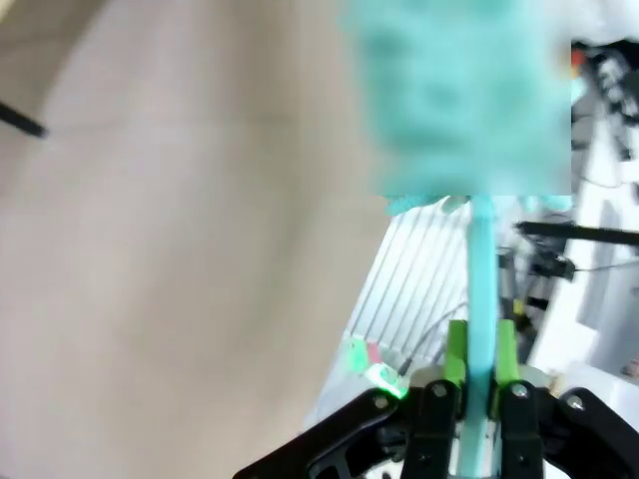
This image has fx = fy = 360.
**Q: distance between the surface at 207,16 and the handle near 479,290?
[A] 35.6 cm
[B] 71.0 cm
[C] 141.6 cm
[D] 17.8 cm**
[A] 35.6 cm

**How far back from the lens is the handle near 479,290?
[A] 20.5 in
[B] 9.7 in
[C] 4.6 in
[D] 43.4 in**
[C] 4.6 in

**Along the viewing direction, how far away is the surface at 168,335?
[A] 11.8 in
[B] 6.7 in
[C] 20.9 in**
[A] 11.8 in

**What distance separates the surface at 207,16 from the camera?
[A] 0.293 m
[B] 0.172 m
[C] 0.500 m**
[A] 0.293 m

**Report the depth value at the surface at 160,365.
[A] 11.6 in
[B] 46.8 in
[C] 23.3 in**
[A] 11.6 in

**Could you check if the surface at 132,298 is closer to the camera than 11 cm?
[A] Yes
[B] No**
[B] No

